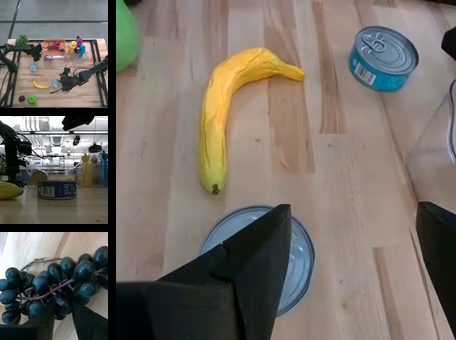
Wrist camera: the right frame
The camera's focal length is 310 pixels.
Measured left/right from the fingertips, the silver-topped can located at <299, 262> sits 3.5 centimetres to the left.
